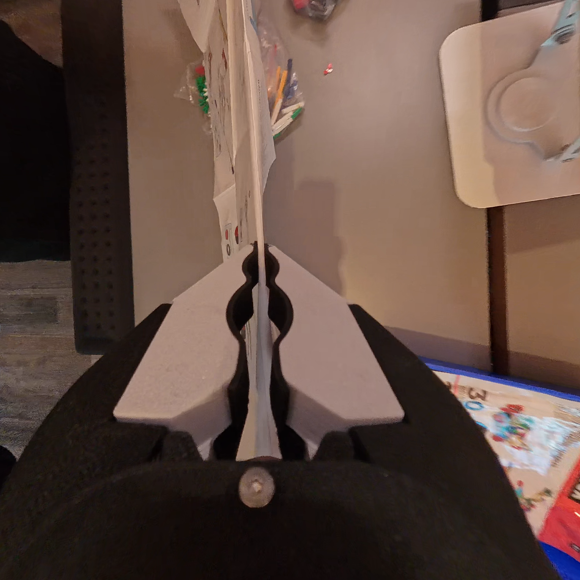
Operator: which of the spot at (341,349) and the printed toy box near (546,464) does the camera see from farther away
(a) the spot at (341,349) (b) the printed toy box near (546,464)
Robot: b
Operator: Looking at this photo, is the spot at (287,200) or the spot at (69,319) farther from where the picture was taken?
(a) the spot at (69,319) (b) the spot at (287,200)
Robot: a
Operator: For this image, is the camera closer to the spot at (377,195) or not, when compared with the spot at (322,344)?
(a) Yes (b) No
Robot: b
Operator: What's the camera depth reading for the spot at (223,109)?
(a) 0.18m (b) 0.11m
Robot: a
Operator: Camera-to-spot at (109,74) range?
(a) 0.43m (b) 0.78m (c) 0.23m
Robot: a
